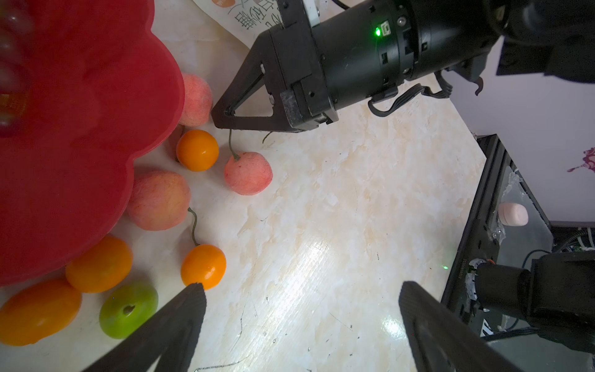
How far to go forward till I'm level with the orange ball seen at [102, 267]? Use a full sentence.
Moving straight along its axis, the tool tip reaches the level of the orange ball seen at [102, 267] after 3.3 cm.

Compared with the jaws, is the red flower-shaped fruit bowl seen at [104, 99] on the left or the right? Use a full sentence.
The red flower-shaped fruit bowl seen at [104, 99] lies to the gripper's left.

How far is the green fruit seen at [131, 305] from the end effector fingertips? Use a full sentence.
The distance from the fingertips to the green fruit seen at [131, 305] is 11.4 cm.

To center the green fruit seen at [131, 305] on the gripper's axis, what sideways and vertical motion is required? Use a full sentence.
The sideways and vertical offset from the gripper's axis to the green fruit seen at [131, 305] is 10.5 cm to the left and 3.8 cm down.

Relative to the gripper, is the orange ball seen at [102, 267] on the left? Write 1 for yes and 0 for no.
1

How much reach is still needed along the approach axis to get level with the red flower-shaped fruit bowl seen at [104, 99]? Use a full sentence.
Looking down the gripper's axis, the fingertips are behind the red flower-shaped fruit bowl seen at [104, 99] by 11.1 cm.

